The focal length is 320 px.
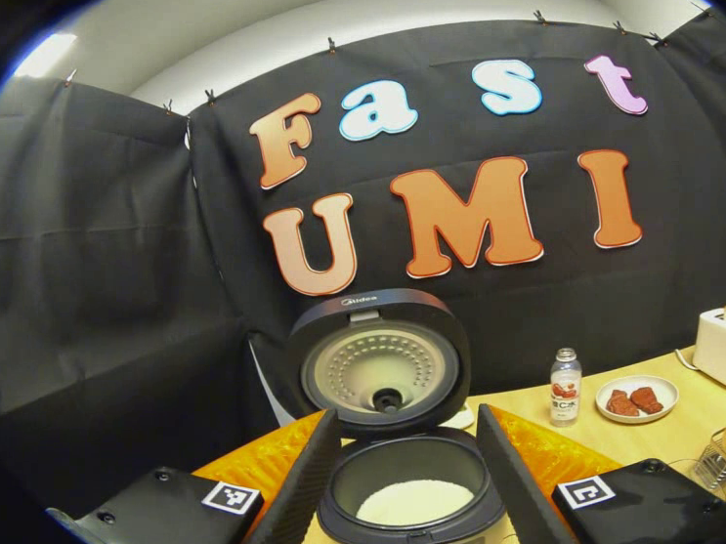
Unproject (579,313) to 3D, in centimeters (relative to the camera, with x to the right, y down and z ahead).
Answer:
(56.4, 12.0, 66.8)

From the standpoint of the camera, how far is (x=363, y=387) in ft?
1.295

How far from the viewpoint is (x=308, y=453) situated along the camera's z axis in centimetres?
10.1

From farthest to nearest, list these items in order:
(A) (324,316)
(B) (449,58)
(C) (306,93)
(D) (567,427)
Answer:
(C) (306,93), (B) (449,58), (D) (567,427), (A) (324,316)

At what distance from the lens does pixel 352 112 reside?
0.803m

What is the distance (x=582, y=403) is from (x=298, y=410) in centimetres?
96.7

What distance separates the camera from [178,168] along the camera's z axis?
95.9 cm

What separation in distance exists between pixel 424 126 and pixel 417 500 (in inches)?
36.45

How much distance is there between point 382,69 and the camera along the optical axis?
0.761 meters

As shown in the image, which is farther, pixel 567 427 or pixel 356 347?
pixel 567 427

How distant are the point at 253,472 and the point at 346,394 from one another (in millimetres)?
332

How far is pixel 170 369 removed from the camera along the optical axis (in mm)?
727

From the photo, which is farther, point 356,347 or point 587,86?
point 587,86

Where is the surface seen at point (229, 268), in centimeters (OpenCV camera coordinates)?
(-47.5, -2.0, 103.5)

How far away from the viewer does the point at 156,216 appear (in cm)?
84.3

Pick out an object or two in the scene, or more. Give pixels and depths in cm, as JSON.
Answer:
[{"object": "rice cooker", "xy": [409, 503], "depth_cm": 33.6}]

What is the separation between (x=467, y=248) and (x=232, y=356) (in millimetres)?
839

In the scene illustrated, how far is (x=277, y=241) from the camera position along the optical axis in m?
0.941
